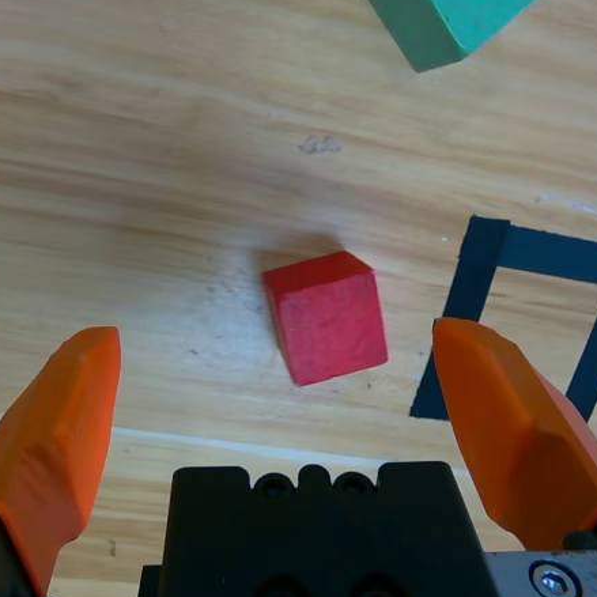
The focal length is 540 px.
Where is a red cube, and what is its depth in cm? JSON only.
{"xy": [325, 295], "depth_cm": 20.4}
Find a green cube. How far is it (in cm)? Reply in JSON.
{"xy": [441, 22], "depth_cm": 18.2}
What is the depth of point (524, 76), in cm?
22.7
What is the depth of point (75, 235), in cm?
22.7
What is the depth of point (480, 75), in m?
0.23
